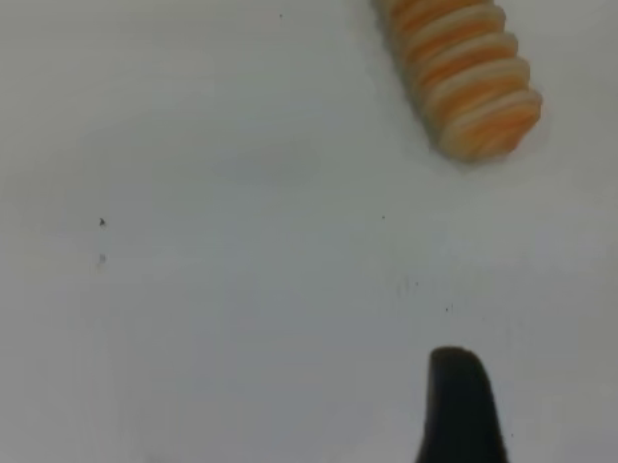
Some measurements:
### What distance is the bread from the camera at?
44.9 centimeters from the camera.

### If I'm looking through this camera, how far away is point <336, 210>?
About 45.8 centimeters.

### Now find how far point <213, 56> is from point <173, 184>.
Best guess: 8.5 centimeters.

